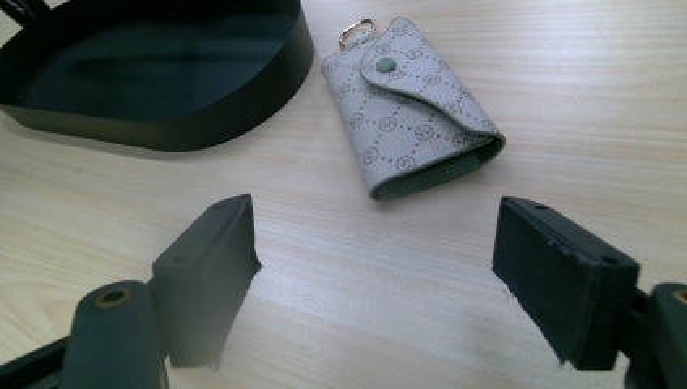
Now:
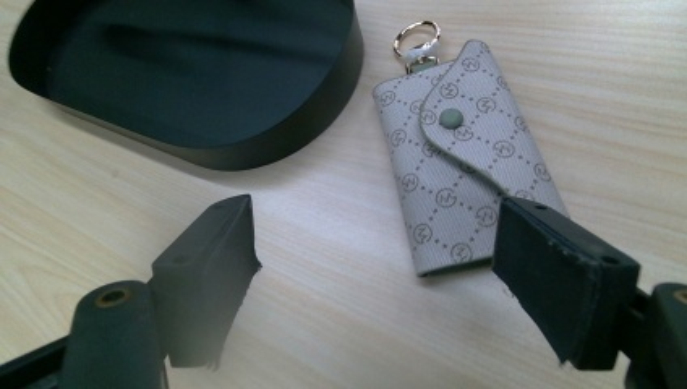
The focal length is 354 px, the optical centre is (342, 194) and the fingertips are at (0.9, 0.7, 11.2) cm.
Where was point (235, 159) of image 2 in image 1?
[197, 133]
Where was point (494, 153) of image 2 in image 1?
[424, 82]
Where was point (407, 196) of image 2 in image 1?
[355, 132]
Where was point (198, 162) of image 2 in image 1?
[159, 147]
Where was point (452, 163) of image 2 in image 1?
[391, 99]
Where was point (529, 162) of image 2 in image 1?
[453, 86]
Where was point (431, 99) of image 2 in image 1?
[369, 55]
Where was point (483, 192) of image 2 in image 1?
[419, 114]
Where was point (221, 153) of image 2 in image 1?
[182, 124]
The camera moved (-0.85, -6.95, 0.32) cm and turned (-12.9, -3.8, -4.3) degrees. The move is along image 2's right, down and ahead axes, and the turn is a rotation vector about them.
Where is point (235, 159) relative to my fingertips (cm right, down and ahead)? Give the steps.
Match in image 1: (197, 133)
Lens distortion: small
Without the rotation = (197, 133) rotated by (12.9, 3.8, 4.3) degrees = (223, 38)
Parallax in y = 38 - 159 = -121 px
Pixels from centre = 38 - 194 = -156 px
Depth = (focal length * move down - pixels from centre * move ahead) / parallax = (354 * (-6.95) - (-156) * 0.32) / (-121) = (-2460.3 - (-49.92)) / (-121) = -2410.38 / (-121) = 19.9 cm
Right of the camera = (x - centre x) * depth / focal length = (235 - 342) * 19.9 / 354 = -6.0 cm
Down from the camera = (y - centre y) * depth / focal length = (159 - 194) * 19.9 / 354 = -2.0 cm
Offset = (right, down, depth) - fingertips = (-6.0, -2.0, 19.9) - (0.9, 0.7, 11.2) = (-6.9, -2.7, 8.7) cm
If I closed now, would that point be between the fingertips? no
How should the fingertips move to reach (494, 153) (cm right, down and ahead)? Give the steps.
Match in image 1: (424, 82)
Lens distortion: small
Without the rotation = (424, 82) rotated by (12.9, 3.8, 4.3) degrees = (472, -9)
Parallax in y = -9 - 153 = -162 px
Pixels from centre = -9 - 194 = -203 px
Depth = (focal length * move down - pixels from centre * move ahead) / parallax = (354 * (-6.95) - (-203) * 0.32) / (-162) = (-2460.3 - (-64.96)) / (-162) = -2395.34 / (-162) = 14.8 cm
Right of the camera = (x - centre x) * depth / focal length = (494 - 342) * 14.8 / 354 = 6.4 cm
Down from the camera = (y - centre y) * depth / focal length = (153 - 194) * 14.8 / 354 = -1.7 cm
Offset = (right, down, depth) - fingertips = (6.4, -1.7, 14.8) - (0.9, 0.7, 11.2) = (5.5, -2.4, 3.6) cm
If I closed now, would that point be between the fingertips? no
